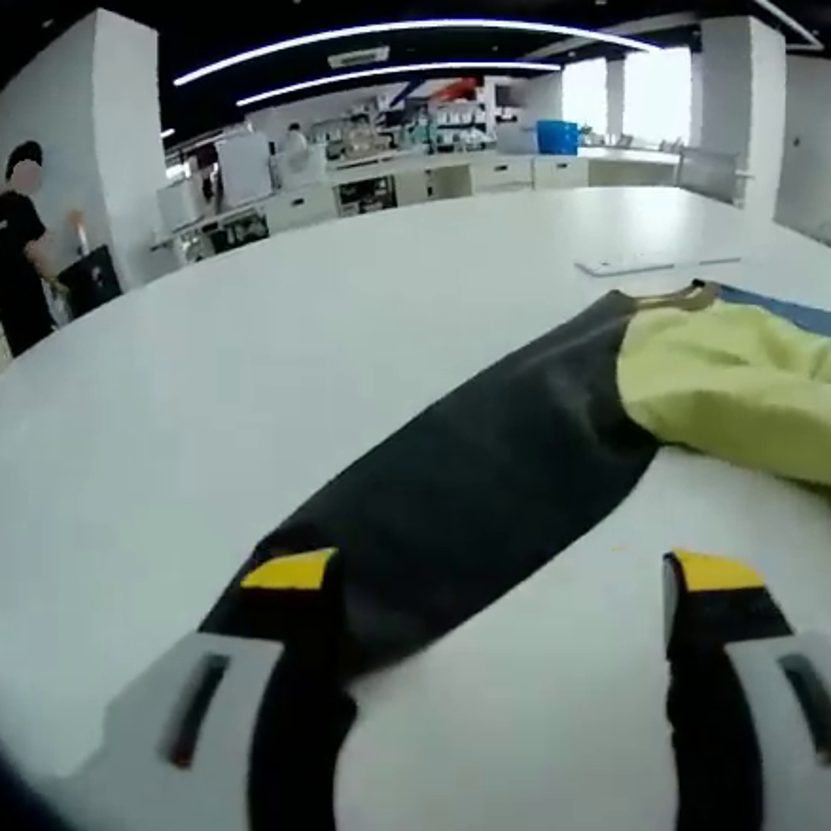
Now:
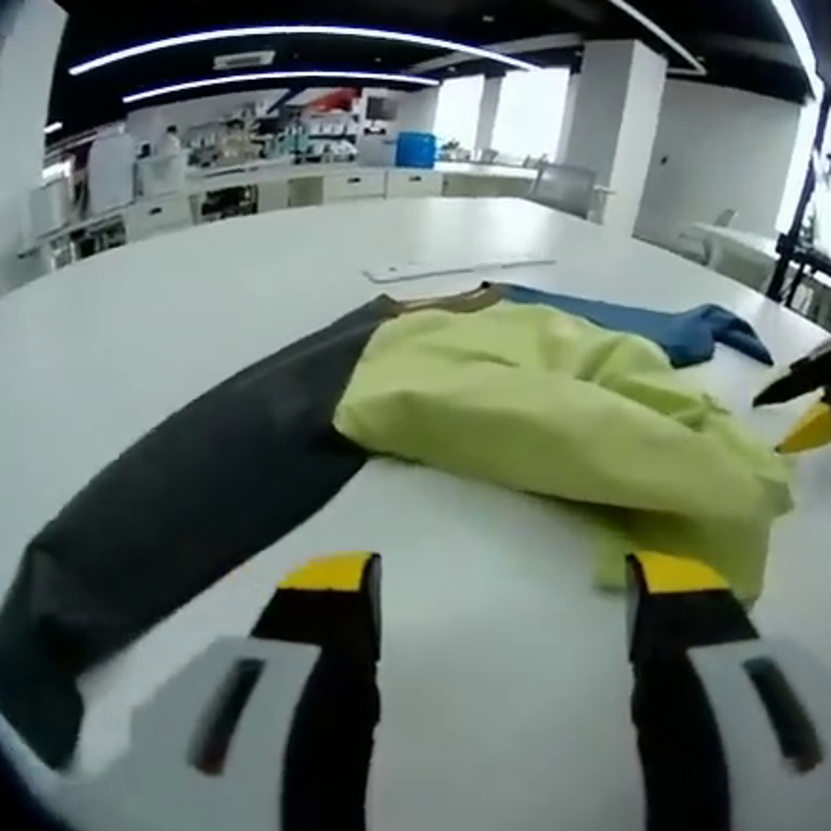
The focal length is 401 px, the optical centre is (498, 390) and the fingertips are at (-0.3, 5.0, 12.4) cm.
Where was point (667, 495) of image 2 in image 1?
out of view
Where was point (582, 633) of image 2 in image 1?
out of view
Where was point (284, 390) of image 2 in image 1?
[564, 383]
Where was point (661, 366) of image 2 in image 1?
out of view
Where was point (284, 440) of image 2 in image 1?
[577, 430]
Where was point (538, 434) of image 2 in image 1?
[814, 429]
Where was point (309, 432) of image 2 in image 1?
[597, 423]
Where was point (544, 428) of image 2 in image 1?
[820, 425]
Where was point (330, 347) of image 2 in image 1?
[590, 341]
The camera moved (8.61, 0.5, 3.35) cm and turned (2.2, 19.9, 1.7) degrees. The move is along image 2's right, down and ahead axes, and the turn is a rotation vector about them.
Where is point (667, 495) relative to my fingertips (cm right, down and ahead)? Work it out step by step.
Match in image 1: out of view, so can't triangulate
Estimated depth ≈ 15.8 cm
Right of the camera ≈ 7.3 cm
Down from the camera ≈ 4.5 cm
From the fingertips = (right, down, depth) - fingertips = (7.3, 4.5, 15.8) - (-0.3, 5.0, 12.4) = (7.6, -0.5, 3.4) cm
Is that point where the fingertips would close? no
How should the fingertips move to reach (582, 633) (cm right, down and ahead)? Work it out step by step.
Match in image 1: out of view, so can't triangulate
Estimated depth ≈ 14.2 cm
Right of the camera ≈ 3.5 cm
Down from the camera ≈ 10.1 cm
From the fingertips = (right, down, depth) - fingertips = (3.5, 10.1, 14.2) - (-0.3, 5.0, 12.4) = (3.8, 5.1, 1.8) cm
Is that point where the fingertips would close? no
